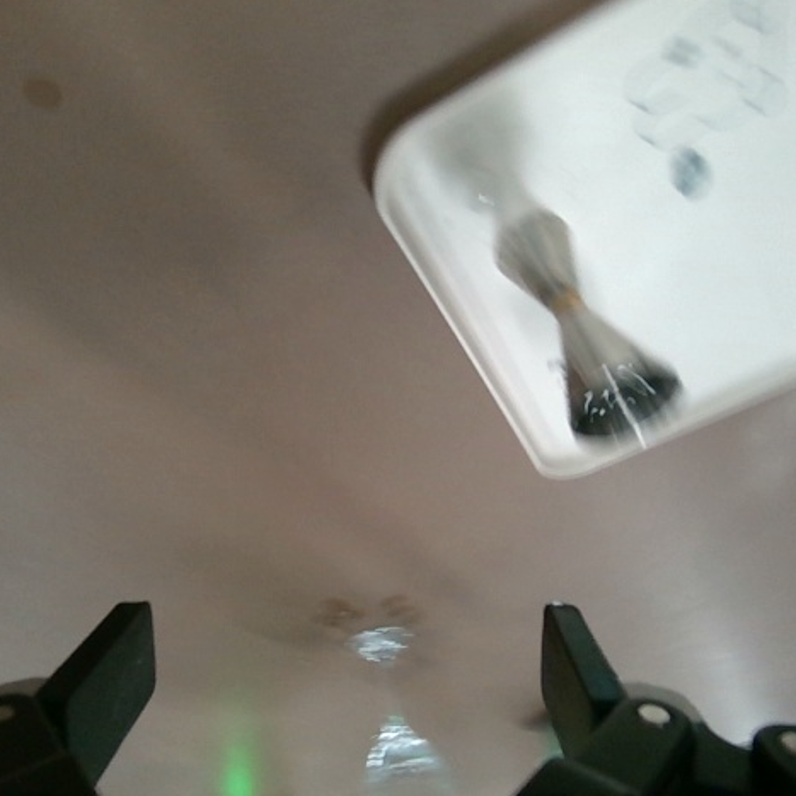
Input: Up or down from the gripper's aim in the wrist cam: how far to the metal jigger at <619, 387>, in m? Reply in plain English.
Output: 0.056 meters up.
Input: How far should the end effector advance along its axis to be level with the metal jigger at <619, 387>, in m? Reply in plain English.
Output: About 0.098 meters.
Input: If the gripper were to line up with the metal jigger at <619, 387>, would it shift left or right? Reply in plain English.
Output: I'd say right.
